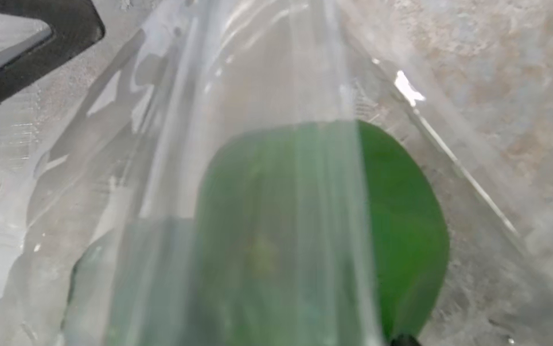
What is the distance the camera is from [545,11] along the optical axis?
0.14 m

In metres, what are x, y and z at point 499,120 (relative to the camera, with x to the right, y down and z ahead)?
(0.080, -0.018, 0.140)

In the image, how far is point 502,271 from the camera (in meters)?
0.14

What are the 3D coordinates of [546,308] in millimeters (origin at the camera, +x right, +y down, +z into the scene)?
(88, 40, 132)

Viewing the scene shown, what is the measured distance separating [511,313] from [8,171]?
33.8 centimetres

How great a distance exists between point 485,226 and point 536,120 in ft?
0.12

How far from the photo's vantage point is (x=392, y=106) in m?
0.16

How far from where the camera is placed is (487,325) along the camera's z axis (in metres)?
0.14

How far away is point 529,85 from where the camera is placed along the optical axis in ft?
0.45

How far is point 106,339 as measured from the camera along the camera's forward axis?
0.375 ft

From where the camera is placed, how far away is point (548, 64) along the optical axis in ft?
0.44

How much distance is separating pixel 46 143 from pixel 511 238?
11.39 inches

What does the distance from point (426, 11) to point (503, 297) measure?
0.335ft

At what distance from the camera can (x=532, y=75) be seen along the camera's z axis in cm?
13.6

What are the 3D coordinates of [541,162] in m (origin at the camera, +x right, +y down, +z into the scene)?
(0.090, -0.004, 0.134)

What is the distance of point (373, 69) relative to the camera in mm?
160
